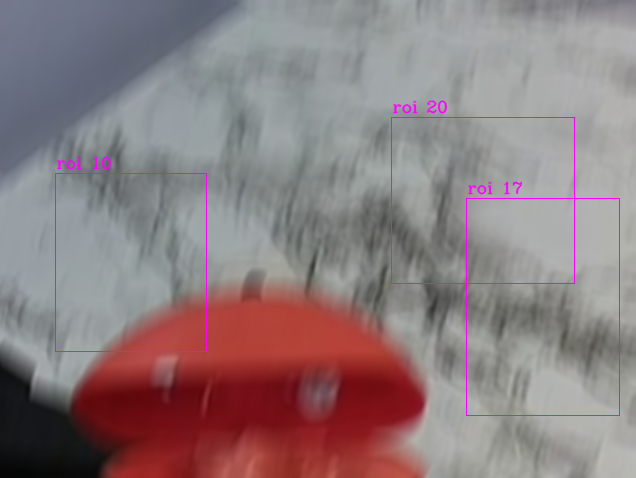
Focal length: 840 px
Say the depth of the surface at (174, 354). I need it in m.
0.107

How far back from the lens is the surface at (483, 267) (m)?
0.485

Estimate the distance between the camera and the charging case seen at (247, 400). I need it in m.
0.111

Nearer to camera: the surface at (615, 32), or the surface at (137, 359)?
surface at (137, 359)

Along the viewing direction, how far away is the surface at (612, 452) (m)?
0.384

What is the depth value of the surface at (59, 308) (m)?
0.523

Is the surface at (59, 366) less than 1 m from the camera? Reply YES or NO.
YES

